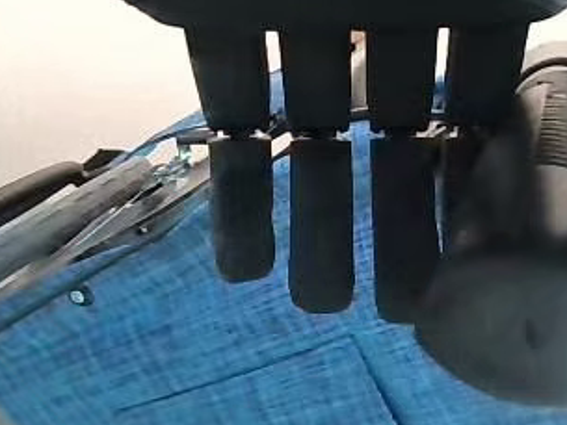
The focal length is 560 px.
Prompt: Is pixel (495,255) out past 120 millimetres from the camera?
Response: No.

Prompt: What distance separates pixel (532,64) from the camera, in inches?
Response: 4.7 inches.

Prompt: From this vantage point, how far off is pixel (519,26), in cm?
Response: 9.1 centimetres.

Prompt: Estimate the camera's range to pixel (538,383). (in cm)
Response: 7.2 centimetres.

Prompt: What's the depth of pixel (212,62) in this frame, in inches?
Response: 4.6 inches.

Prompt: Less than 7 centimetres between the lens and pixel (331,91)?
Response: No.

